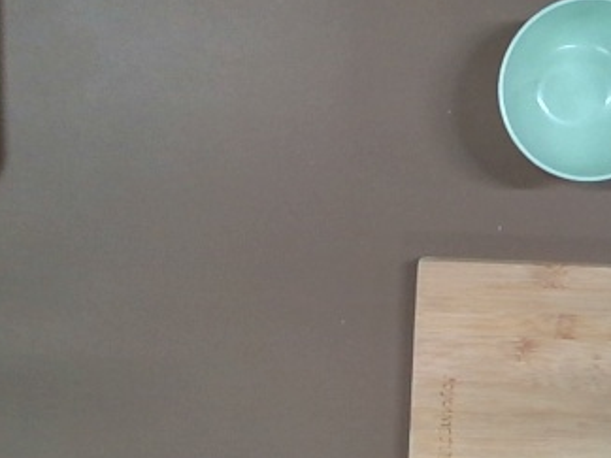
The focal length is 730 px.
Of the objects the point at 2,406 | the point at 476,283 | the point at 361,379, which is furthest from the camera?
the point at 2,406

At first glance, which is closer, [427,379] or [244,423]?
[427,379]

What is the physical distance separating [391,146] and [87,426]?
0.319 m

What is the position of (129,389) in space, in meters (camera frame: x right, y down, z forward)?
(-0.133, 0.123, 0.584)

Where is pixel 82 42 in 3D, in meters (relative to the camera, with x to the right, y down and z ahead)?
(-0.160, -0.136, 0.555)

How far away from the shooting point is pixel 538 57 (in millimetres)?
484

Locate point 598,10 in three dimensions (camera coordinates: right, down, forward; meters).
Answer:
(0.192, -0.144, 0.455)

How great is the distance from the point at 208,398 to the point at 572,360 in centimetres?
27.7

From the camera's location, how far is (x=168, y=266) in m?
0.567

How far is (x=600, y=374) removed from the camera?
0.515 meters

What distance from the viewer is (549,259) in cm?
52.3

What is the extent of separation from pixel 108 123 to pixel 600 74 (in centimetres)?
35.7

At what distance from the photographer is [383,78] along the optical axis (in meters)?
0.526

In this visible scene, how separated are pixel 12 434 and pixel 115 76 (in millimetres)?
289

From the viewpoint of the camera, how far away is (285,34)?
0.532 metres

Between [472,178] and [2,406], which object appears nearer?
[472,178]

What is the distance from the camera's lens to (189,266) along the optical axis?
56.5cm

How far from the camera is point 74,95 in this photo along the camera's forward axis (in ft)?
1.841

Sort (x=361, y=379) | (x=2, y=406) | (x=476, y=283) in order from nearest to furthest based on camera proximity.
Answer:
(x=476, y=283)
(x=361, y=379)
(x=2, y=406)

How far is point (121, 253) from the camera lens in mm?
571

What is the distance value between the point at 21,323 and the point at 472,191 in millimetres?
356

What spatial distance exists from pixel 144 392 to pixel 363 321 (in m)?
0.178
